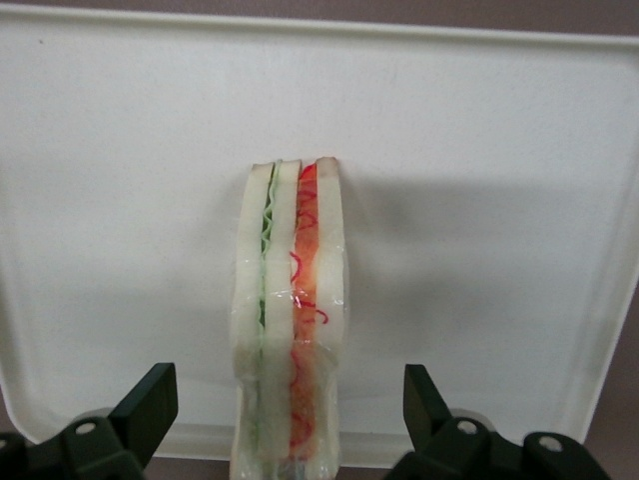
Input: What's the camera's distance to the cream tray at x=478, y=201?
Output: 21.5 cm.
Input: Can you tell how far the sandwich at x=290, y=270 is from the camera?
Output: 15.8 cm.
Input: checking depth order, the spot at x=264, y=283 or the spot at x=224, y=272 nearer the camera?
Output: The spot at x=264, y=283.
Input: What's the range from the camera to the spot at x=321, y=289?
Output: 15.3 cm.
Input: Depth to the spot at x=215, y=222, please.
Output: 22.1 cm.
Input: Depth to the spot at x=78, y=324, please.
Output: 24.3 cm.
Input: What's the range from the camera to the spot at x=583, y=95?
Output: 19.8 cm.
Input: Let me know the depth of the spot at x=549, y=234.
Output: 22.1 cm.
